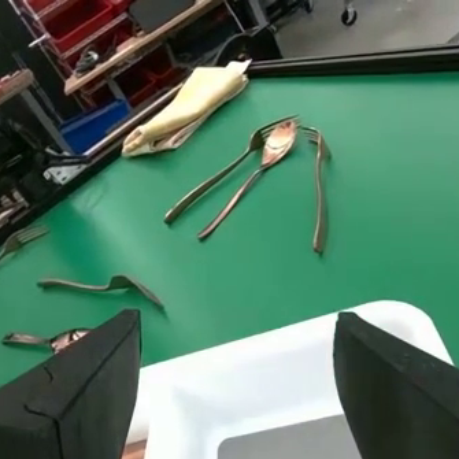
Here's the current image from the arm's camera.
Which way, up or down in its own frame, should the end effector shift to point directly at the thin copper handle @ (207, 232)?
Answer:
Down
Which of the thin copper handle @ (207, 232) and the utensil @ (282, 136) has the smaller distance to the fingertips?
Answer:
The thin copper handle
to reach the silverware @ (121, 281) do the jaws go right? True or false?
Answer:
False
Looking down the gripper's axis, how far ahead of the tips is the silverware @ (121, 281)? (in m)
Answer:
~0.269 metres
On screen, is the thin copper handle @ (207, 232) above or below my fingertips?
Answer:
Above
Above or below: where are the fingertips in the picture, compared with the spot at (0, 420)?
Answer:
Above
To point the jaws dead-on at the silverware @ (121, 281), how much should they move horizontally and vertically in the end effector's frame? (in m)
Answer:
0.078 metres to the left; 0.112 metres down
